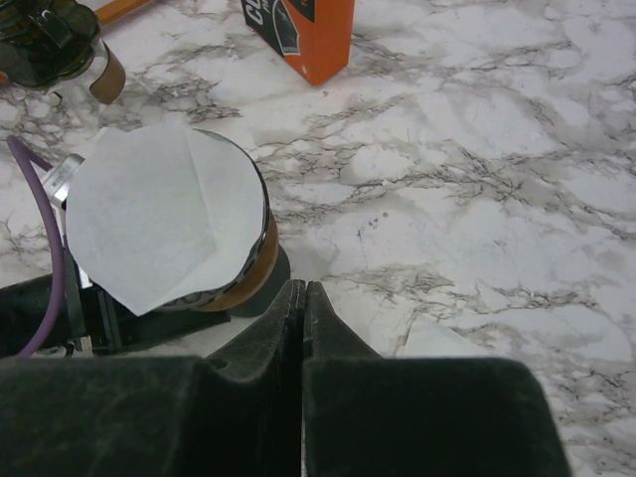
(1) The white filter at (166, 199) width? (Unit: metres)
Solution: 0.107 m.
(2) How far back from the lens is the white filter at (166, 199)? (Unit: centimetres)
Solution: 20.9 cm.
